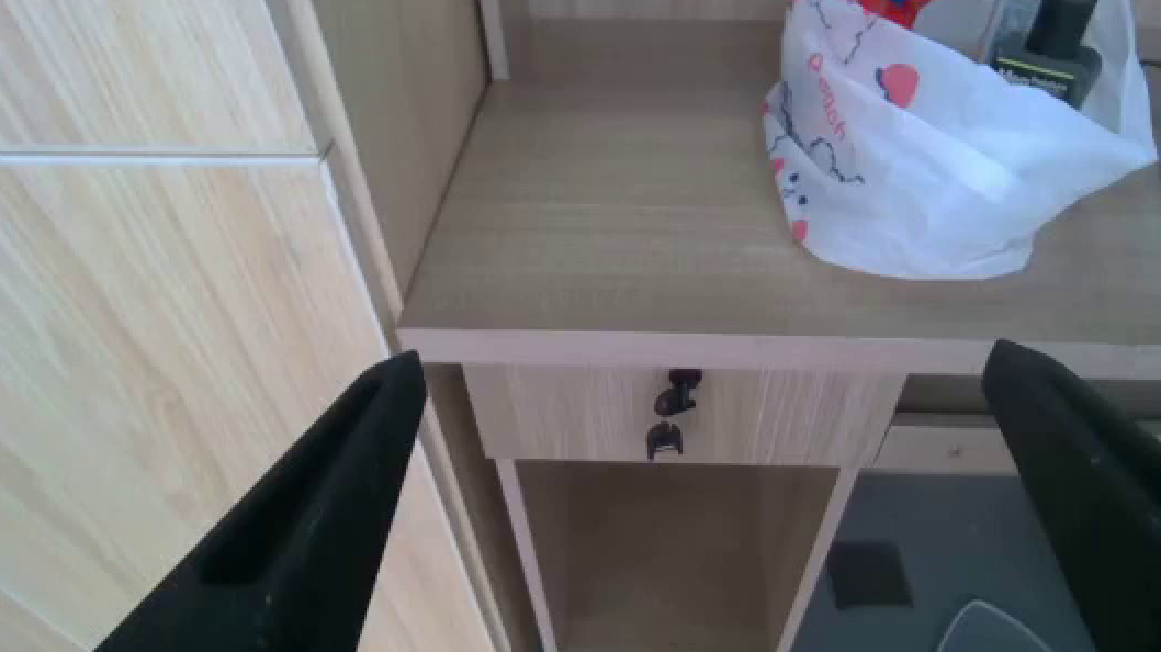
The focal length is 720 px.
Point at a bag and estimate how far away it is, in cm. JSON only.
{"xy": [933, 159], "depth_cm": 39.6}
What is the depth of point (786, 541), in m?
0.78
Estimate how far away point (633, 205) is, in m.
0.50
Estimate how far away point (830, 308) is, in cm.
43.6
